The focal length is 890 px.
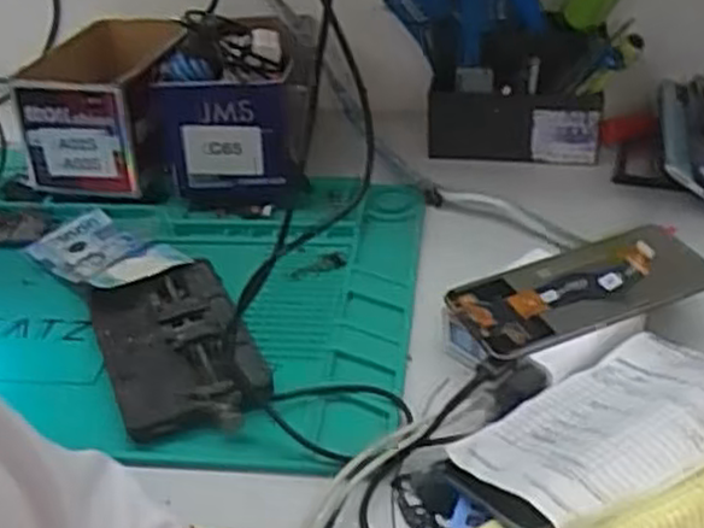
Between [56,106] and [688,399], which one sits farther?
[56,106]

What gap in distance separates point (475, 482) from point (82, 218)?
419 millimetres

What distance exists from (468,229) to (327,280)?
0.437ft

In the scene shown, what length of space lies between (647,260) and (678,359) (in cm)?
6.9

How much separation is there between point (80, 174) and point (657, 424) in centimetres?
49.3

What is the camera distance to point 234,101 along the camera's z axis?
66.6 cm

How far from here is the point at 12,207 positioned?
74.1 centimetres

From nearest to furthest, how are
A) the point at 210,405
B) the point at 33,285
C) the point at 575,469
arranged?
the point at 575,469 < the point at 210,405 < the point at 33,285

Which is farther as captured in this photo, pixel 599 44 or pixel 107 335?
pixel 599 44

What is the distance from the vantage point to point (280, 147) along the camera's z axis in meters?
0.679

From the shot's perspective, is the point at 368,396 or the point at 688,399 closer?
the point at 688,399

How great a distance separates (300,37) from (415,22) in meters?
0.113

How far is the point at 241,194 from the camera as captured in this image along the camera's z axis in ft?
2.322

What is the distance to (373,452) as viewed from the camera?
1.574 feet

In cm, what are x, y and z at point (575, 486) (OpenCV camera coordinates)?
(10.2, 10.1, 40.4)

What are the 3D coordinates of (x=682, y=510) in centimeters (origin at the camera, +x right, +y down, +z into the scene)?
(14.2, 10.5, 38.0)

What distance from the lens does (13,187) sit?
0.752 meters

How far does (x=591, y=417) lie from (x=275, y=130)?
13.17 inches

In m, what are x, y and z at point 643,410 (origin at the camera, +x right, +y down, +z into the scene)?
(0.147, 0.074, 0.449)

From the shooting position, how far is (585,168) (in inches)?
28.75

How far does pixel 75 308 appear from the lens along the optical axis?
0.626 metres

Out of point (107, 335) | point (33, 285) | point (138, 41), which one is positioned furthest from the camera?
point (138, 41)

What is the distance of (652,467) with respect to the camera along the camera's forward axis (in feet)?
1.336
